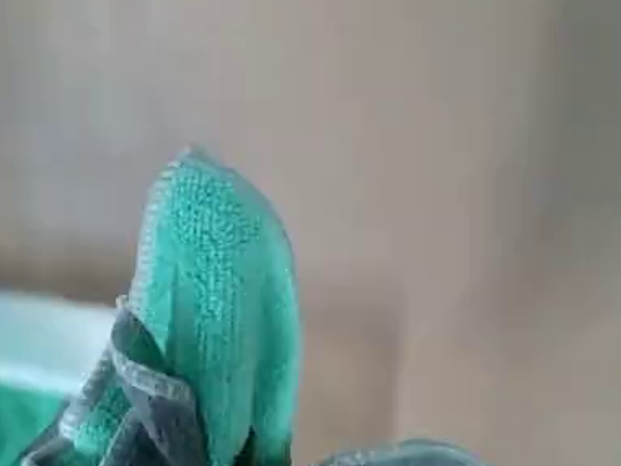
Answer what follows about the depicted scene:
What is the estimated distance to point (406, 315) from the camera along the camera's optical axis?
0.40 m

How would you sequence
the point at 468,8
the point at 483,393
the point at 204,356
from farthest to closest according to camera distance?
the point at 483,393 → the point at 468,8 → the point at 204,356

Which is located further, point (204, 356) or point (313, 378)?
point (313, 378)

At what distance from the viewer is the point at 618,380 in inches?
15.53

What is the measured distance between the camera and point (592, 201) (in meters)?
0.35

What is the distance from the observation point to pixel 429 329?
0.40m

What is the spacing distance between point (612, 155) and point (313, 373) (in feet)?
0.73

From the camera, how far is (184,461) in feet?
0.40

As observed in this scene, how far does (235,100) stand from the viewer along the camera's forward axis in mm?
359

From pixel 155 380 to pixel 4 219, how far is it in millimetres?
349

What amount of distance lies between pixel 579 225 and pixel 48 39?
12.67 inches

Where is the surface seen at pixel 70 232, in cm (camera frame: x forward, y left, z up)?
(41.1, 16.1, 0.0)

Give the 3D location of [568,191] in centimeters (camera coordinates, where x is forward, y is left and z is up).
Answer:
(35.4, -13.8, 2.2)

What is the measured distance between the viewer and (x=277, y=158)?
370 millimetres

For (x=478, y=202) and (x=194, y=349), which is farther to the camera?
(x=478, y=202)

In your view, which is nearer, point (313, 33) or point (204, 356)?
point (204, 356)

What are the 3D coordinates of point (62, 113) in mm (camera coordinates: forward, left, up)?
(378, 154, 74)

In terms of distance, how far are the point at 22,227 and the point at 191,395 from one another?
0.34 metres

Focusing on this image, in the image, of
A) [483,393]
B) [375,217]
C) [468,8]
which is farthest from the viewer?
[483,393]

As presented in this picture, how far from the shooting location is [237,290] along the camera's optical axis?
0.12m

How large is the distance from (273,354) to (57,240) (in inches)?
12.93

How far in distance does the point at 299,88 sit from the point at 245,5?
2.09 inches

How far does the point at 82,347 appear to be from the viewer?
36.8 centimetres
